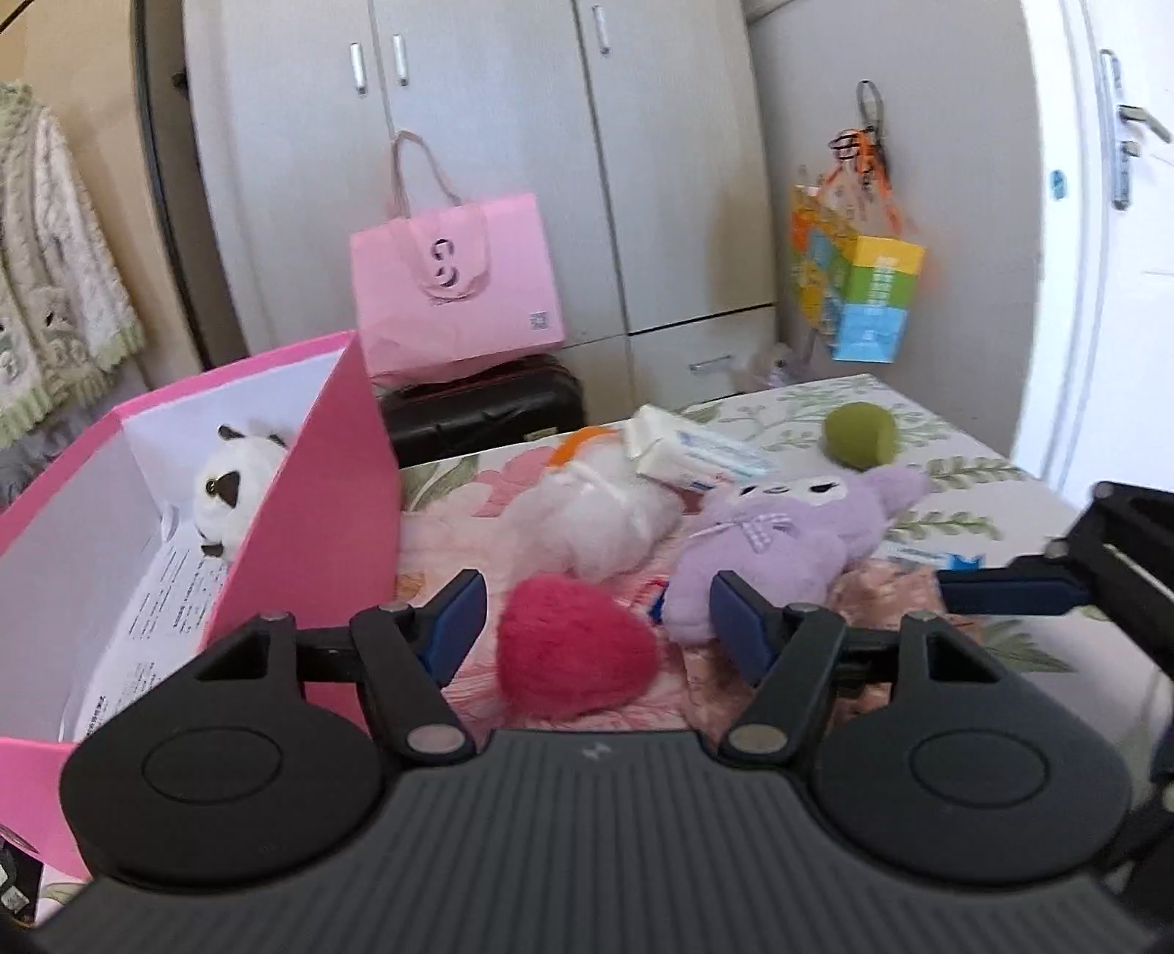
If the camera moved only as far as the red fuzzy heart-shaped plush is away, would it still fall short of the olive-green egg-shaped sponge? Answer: yes
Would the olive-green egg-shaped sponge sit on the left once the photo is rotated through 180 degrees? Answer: yes
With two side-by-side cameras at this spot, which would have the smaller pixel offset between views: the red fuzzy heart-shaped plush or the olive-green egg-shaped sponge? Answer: the olive-green egg-shaped sponge
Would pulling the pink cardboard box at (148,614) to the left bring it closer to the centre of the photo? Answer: no
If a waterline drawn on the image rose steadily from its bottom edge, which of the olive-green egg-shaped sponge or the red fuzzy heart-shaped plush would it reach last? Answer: the olive-green egg-shaped sponge
